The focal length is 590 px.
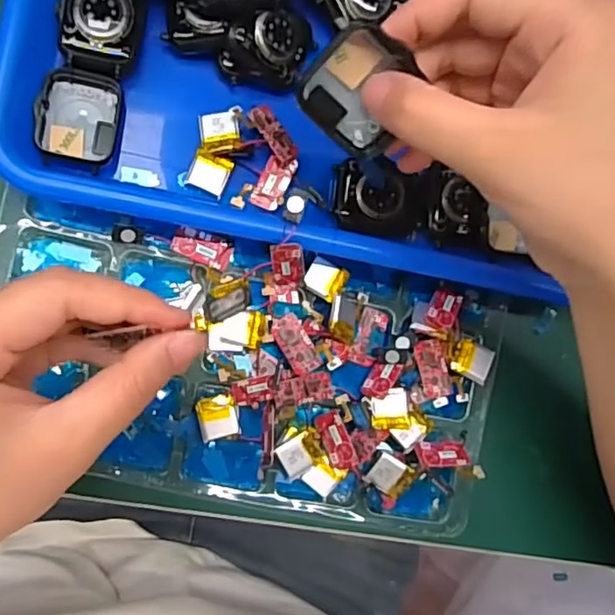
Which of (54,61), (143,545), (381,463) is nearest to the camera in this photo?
(54,61)

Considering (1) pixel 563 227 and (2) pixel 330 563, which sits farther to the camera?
(2) pixel 330 563

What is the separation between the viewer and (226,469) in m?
0.288

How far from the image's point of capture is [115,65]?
0.884 ft

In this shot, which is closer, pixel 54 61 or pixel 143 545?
pixel 54 61

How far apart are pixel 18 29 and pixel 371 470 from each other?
10.32 inches

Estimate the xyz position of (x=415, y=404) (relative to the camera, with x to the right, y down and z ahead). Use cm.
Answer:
(5.4, 5.1, 30.7)

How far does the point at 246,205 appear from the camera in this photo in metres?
0.291

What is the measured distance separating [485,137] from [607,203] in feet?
0.142

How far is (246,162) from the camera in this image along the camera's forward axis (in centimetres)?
29.2

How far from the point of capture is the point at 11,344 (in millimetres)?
158

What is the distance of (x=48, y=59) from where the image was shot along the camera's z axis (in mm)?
265

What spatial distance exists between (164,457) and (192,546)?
17.5cm

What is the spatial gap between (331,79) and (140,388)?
130 millimetres

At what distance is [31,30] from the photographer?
0.258m

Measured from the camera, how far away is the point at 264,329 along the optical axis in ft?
0.964

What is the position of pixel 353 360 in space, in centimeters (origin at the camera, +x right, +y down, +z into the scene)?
(2.3, 2.8, 30.9)

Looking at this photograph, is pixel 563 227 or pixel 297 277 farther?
pixel 297 277

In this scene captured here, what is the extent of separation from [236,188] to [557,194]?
0.477 feet

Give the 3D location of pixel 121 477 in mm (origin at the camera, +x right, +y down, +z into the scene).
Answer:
(-89, 81, 268)

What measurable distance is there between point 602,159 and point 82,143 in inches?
8.30

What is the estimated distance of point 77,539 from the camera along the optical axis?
40.9 centimetres

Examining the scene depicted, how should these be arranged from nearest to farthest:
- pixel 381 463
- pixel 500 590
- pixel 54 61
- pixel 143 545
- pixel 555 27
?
pixel 555 27, pixel 54 61, pixel 381 463, pixel 143 545, pixel 500 590
